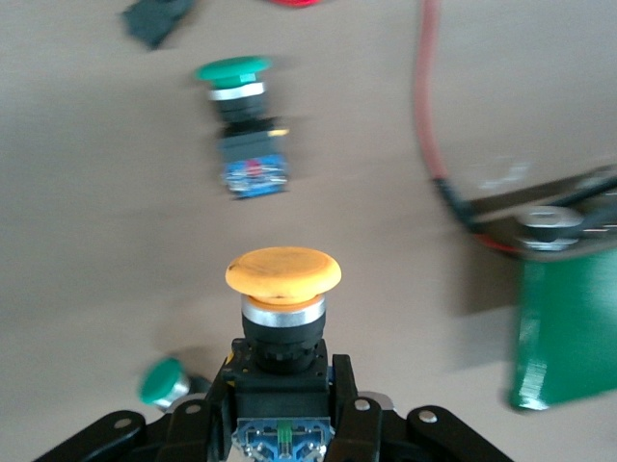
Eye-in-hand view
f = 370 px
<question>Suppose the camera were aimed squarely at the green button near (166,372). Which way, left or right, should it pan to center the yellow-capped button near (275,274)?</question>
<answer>right</answer>
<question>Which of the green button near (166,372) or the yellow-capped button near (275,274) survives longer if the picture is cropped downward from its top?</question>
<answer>the green button</answer>
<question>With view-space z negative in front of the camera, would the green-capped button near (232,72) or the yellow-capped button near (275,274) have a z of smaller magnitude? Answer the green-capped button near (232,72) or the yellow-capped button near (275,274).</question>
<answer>the yellow-capped button</answer>
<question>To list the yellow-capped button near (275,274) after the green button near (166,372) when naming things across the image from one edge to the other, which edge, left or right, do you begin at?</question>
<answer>left</answer>
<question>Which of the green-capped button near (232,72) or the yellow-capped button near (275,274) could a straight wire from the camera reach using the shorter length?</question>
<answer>the yellow-capped button</answer>
